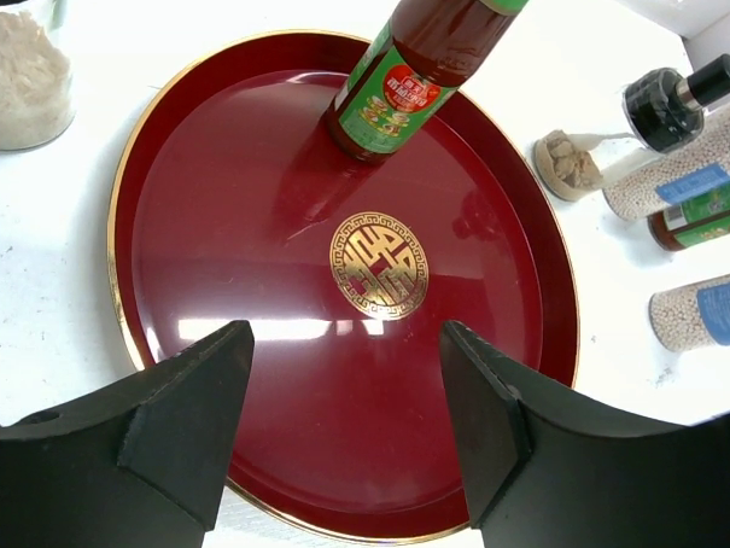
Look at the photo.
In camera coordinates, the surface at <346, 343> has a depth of 26.4 centimetres.
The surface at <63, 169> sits 22.2 centimetres from the camera.
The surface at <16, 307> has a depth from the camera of 19.6 centimetres.
